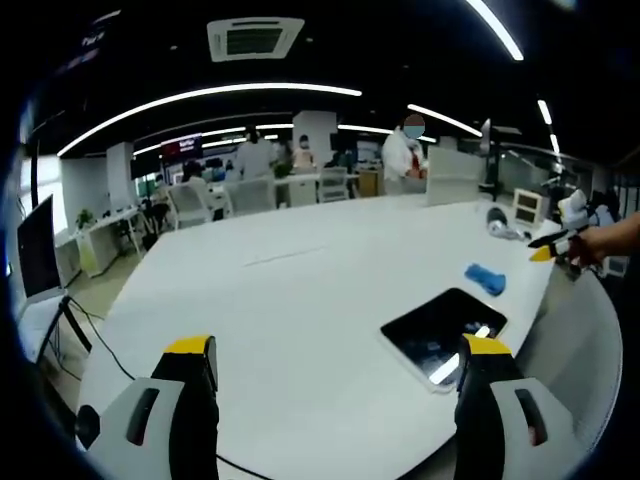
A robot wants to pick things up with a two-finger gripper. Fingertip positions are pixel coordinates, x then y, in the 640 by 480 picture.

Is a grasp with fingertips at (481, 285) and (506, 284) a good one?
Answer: Yes

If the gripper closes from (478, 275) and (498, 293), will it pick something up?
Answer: No

